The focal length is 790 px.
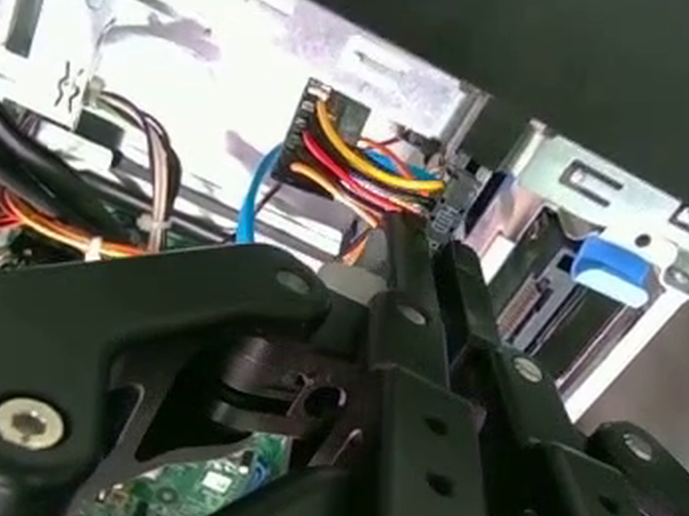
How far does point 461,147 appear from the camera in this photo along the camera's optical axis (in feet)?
0.481

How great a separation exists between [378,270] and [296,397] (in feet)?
0.122

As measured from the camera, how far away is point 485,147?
0.480 feet

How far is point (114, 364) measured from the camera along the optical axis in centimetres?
8.6

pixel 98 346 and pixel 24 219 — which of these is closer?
pixel 98 346

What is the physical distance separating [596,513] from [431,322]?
46 mm

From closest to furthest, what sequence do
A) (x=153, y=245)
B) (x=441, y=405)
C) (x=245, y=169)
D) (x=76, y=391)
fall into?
(x=76, y=391)
(x=441, y=405)
(x=153, y=245)
(x=245, y=169)

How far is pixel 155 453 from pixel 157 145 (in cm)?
18.4

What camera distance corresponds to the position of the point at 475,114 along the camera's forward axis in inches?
5.66

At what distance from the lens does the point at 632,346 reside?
0.183 metres

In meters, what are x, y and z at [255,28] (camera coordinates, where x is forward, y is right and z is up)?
(0.137, -0.015, 0.039)

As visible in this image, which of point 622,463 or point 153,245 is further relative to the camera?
point 153,245

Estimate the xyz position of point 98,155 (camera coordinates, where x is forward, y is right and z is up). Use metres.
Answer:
(0.327, -0.100, 0.041)

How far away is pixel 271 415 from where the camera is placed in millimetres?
114

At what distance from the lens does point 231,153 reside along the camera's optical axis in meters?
0.334

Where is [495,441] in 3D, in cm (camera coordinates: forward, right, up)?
(11.7, 2.3, -2.8)

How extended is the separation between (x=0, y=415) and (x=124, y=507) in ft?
1.267

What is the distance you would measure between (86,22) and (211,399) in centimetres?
17.7

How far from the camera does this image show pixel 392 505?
7.6 cm

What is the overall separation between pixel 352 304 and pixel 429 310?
1.4 cm

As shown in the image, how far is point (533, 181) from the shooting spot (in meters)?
0.149

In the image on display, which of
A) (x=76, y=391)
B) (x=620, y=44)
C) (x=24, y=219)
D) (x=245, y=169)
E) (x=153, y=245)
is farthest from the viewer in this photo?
(x=245, y=169)
